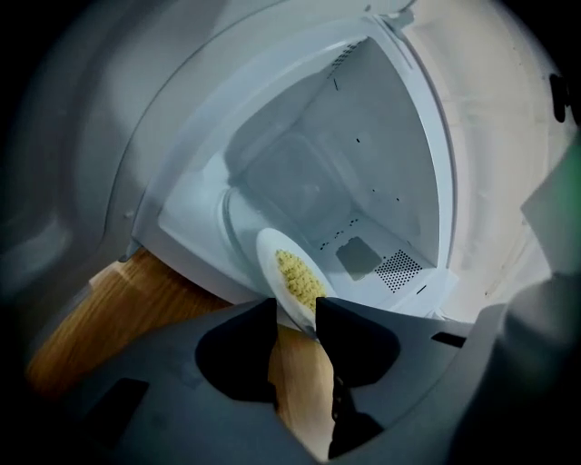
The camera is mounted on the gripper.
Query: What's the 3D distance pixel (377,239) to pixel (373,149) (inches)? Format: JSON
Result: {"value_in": 7.3}
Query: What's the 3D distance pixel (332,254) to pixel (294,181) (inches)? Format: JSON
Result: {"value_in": 7.9}
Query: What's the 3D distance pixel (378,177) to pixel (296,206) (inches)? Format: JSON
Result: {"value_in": 7.6}
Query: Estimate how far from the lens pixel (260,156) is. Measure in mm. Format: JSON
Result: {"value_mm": 267}
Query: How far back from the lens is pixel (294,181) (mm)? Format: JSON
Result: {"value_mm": 308}
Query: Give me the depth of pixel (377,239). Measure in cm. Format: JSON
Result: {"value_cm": 27.1}
